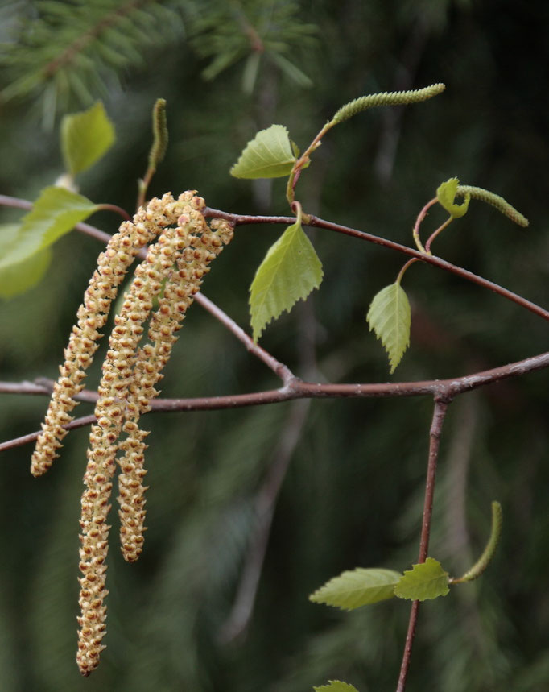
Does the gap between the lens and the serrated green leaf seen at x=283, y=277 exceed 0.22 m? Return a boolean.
false
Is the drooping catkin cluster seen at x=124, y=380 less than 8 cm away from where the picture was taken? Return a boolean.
false
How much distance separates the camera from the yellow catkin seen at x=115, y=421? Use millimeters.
It's roughly 170 mm from the lens.
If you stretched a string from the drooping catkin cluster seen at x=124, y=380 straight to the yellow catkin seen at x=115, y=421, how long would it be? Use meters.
Roughly 0.006 m in a straight line.
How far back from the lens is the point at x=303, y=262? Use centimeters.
Its depth is about 17.0 cm.
